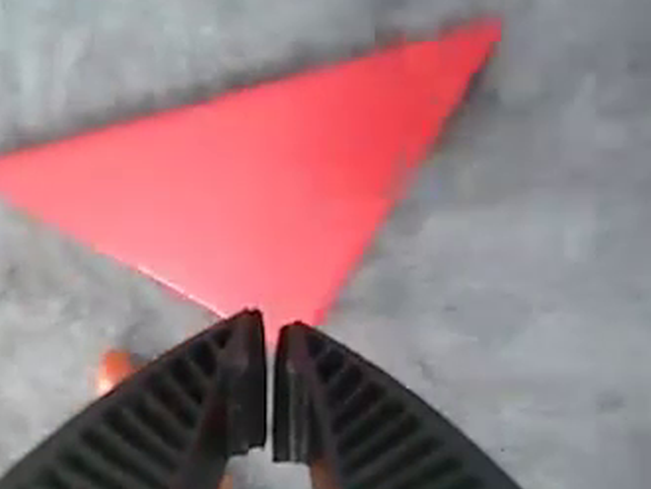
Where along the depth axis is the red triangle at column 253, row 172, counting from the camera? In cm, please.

Roughly 15.0 cm

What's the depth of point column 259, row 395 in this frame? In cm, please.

Roughly 12.0 cm

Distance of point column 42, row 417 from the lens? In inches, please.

Roughly 6.8 in

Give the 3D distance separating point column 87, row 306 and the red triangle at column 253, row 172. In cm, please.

Roughly 4.3 cm

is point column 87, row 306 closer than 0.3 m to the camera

Yes

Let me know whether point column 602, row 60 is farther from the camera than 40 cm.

No

